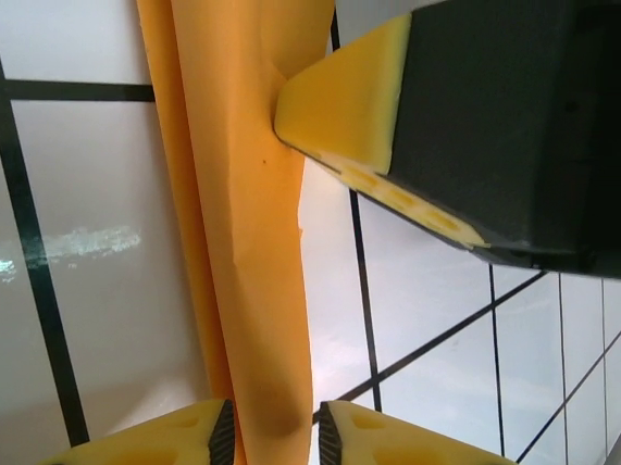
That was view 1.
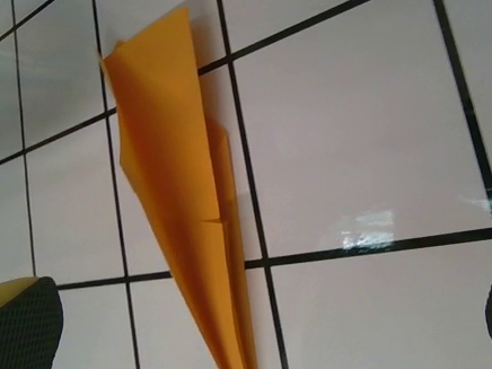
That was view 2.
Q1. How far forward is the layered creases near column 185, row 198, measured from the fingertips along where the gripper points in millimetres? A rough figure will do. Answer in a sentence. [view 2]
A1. For the fingertips to be even with the layered creases near column 185, row 198, the arm must advance 122 mm.

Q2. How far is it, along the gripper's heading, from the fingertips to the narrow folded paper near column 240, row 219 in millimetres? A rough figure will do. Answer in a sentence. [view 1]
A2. In the gripper's forward direction, the gap from the tips to the narrow folded paper near column 240, row 219 measures 30 mm.

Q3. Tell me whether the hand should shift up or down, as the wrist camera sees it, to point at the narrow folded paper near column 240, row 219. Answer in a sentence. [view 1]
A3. In the camera picture, the vertical way to aim at the narrow folded paper near column 240, row 219 is up.

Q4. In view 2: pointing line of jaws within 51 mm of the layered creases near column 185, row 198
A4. no

